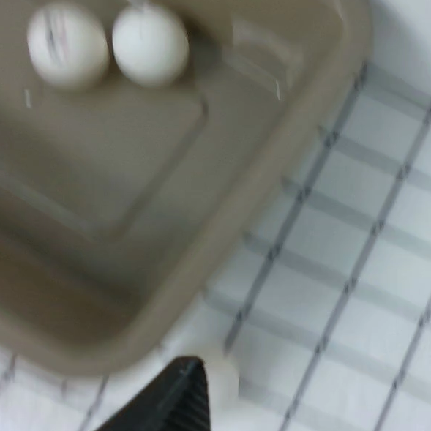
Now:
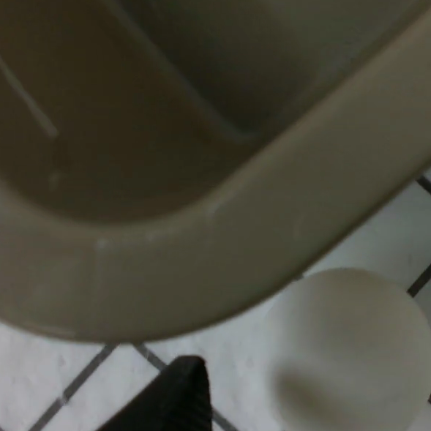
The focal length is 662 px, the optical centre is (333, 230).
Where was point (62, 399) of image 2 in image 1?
out of view
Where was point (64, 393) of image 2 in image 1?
out of view
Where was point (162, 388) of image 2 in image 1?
on the gripper
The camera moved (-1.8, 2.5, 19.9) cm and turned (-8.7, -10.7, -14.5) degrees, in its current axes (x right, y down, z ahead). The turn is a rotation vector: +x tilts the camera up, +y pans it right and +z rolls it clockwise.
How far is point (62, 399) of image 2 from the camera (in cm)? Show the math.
Match in image 1: out of view, so can't triangulate
Depth ≈ 16.7 cm
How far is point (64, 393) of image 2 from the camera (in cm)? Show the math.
Match in image 1: out of view, so can't triangulate
Depth ≈ 16.7 cm
